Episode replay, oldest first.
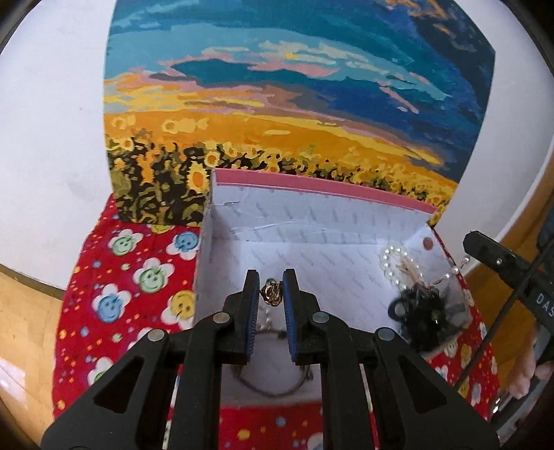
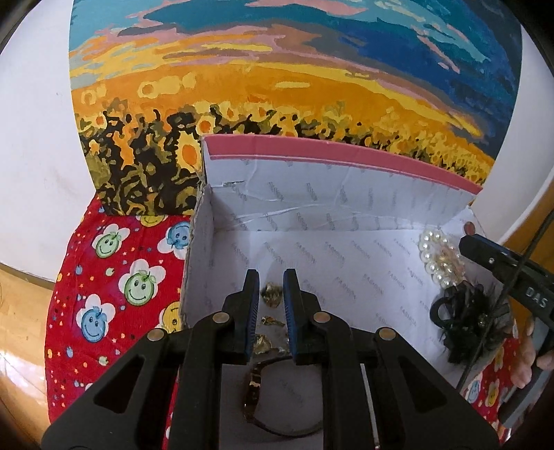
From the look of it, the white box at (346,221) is 19 cm from the camera.
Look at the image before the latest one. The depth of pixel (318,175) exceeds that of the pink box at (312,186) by 3 cm.
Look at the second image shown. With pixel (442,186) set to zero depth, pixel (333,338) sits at -9 cm.
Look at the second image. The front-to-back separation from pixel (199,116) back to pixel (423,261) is 5 cm.
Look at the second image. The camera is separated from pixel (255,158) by 13 cm.
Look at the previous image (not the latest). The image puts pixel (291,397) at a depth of 13 cm.
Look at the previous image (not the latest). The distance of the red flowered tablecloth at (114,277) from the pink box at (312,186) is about 21 cm.
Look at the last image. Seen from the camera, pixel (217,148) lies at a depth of 12 cm.
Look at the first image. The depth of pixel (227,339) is 7 cm.
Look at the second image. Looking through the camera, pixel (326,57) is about 11 cm away.
